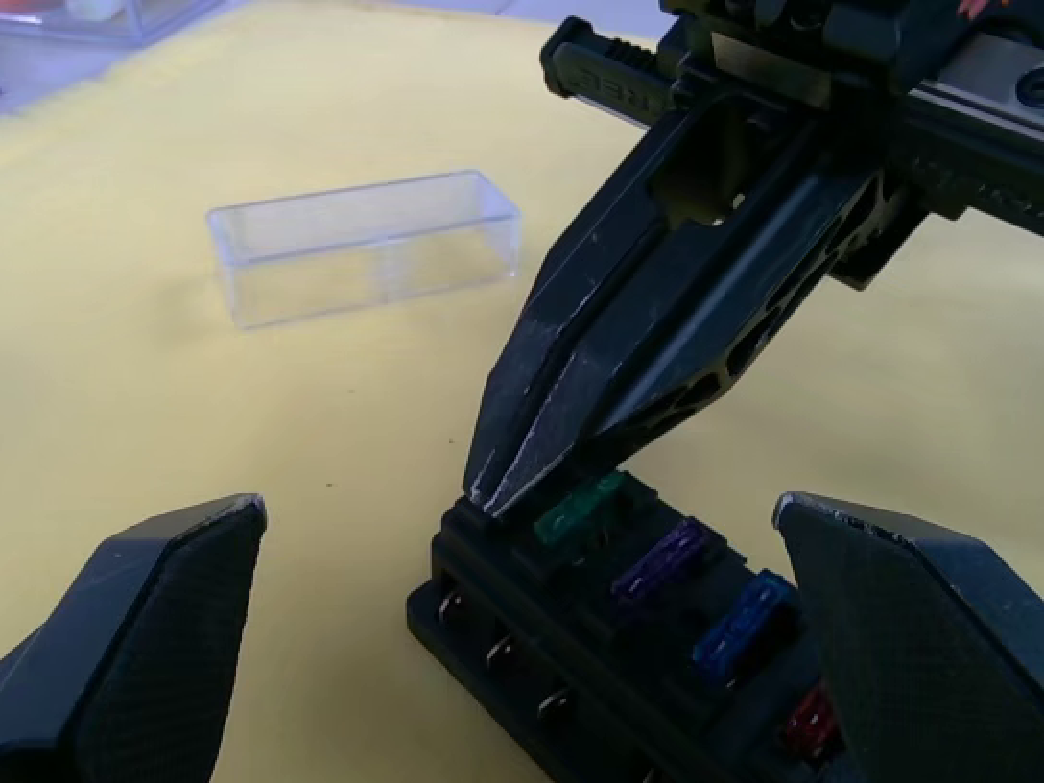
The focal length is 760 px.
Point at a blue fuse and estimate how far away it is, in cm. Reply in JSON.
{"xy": [720, 651], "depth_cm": 11.4}
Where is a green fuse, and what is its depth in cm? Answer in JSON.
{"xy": [574, 509], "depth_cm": 12.5}
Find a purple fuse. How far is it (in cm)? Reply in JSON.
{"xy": [689, 538], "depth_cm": 12.3}
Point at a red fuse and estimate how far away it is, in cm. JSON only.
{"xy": [808, 734], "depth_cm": 10.6}
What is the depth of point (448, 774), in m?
0.13
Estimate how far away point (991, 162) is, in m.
0.10
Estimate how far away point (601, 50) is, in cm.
15.6
